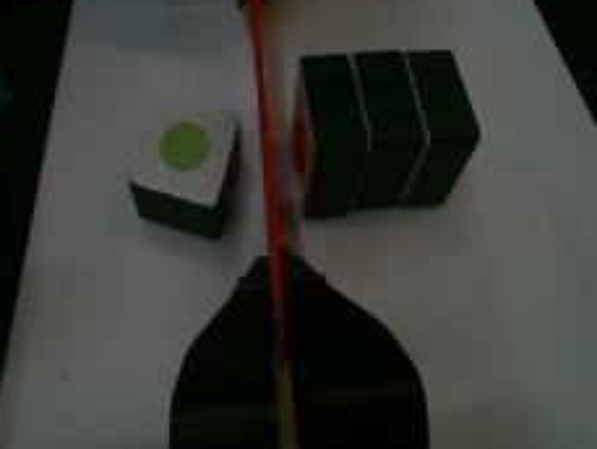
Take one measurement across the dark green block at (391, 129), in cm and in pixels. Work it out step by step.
True size ≈ 2.1 cm
Edge pixels: (370, 130), (424, 129)
Size in the image = √((424 − 370)² + (130 − 129)²) = 54 px
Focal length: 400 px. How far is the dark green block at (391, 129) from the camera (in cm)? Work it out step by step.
Depth = focal length × true size / size in the image = 400 × 2.1 / 54 = 15.6 cm
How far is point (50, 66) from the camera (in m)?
0.216
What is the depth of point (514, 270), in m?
0.168
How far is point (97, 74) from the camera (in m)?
0.209
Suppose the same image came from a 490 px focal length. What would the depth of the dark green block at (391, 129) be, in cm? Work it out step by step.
Depth = focal length × true size / size in the image = 490 × 2.1 / 54 = 19.1 cm
